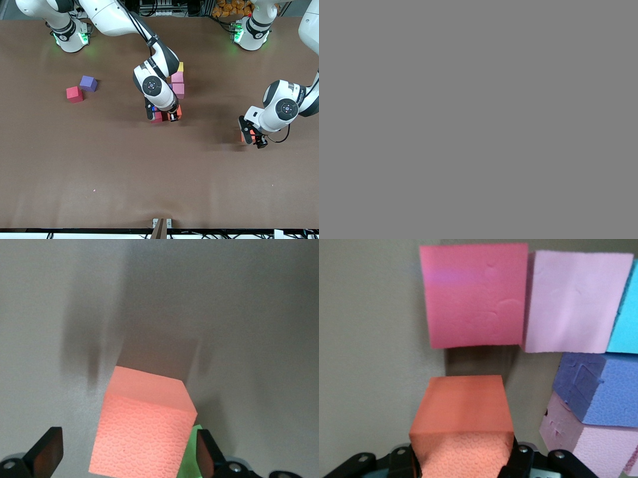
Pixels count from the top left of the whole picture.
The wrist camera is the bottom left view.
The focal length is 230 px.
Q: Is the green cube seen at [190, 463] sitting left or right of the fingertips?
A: right
